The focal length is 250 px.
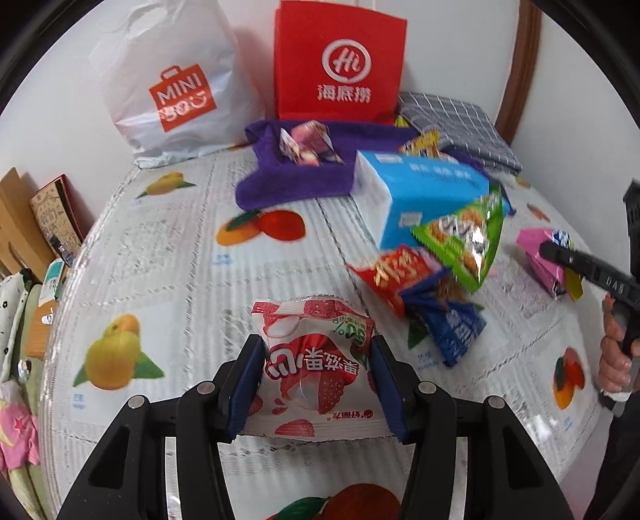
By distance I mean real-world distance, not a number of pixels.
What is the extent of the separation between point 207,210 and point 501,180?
1.825ft

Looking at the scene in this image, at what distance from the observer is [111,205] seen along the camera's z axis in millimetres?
251

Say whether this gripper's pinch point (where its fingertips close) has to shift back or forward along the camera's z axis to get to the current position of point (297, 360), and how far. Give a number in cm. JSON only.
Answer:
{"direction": "back", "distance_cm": 3.5}

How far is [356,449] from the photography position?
110 millimetres

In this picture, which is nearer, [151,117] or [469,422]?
[469,422]

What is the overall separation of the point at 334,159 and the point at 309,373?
29.2 cm

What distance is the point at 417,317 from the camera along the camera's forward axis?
165mm

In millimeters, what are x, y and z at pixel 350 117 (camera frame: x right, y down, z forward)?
(65, -294, 379)

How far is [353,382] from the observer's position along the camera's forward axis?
0.301ft

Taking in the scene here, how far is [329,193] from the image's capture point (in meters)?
0.257

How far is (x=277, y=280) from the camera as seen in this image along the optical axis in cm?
18.4

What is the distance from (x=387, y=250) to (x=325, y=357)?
0.141m

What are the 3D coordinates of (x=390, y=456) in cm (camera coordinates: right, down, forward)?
(4.2, 10.0, 10.6)

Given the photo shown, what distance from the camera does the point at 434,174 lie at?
7.73 inches

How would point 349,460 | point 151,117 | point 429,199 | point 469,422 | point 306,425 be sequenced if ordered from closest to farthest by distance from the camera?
1. point 469,422
2. point 306,425
3. point 349,460
4. point 429,199
5. point 151,117

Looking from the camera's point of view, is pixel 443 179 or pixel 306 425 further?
pixel 443 179

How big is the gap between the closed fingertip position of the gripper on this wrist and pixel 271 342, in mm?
34

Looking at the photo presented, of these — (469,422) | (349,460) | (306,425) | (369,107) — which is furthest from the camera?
(369,107)

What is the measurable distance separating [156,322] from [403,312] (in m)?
0.175

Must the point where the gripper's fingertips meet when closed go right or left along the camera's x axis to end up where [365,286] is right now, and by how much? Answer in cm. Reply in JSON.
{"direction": "right", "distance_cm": 3.9}

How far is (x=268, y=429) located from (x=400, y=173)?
0.206 meters

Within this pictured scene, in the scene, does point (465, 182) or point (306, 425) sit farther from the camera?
point (465, 182)

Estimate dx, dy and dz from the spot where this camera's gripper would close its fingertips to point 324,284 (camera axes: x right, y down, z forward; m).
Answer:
(0.007, -0.030, 0.053)

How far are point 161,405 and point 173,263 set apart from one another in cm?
15.3

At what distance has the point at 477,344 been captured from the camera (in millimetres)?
152

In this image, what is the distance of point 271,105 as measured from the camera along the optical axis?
406mm

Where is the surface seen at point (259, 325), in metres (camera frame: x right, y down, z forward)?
(-0.026, 0.022, 0.111)
